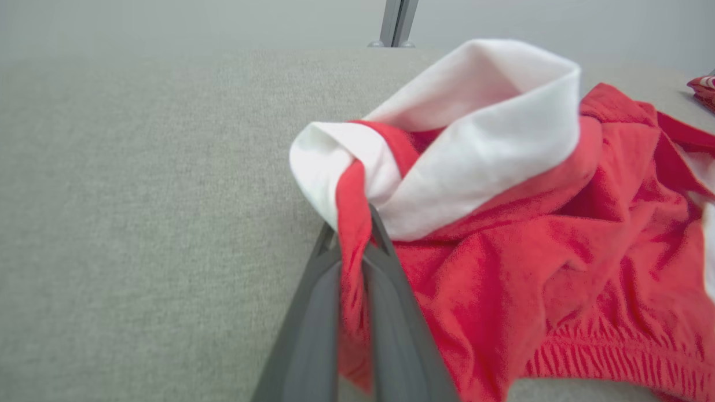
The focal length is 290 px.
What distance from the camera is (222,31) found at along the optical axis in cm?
50.9

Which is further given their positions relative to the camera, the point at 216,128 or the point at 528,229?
the point at 216,128

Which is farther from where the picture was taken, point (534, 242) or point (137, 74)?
point (137, 74)

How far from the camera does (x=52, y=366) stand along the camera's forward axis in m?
0.110

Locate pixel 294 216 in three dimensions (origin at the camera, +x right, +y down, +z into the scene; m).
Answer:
(-0.035, 0.009, 0.157)

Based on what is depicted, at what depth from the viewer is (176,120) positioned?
199mm

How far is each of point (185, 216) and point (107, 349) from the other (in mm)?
66

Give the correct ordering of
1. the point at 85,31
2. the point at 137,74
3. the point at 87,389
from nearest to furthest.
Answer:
the point at 87,389 → the point at 137,74 → the point at 85,31

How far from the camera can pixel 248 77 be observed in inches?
9.57

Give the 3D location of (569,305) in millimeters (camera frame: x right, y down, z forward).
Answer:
(96, 48, 127)

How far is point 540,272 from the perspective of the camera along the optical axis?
115mm

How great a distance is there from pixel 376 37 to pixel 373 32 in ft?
0.042

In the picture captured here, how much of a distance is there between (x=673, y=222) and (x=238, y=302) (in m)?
0.255

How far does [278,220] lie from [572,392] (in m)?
0.160

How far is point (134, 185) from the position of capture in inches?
6.34

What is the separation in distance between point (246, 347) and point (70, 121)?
20.7 cm

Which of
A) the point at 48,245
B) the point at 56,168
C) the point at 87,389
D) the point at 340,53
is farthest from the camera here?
the point at 340,53

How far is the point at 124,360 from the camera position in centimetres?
11.4

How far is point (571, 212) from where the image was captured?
140 mm

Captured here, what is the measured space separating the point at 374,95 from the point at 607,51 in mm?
806

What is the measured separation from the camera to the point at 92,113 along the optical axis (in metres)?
0.199

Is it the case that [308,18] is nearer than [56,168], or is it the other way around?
[56,168]

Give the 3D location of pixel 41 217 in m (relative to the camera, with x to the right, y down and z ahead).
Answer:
(-0.169, 0.009, 0.145)
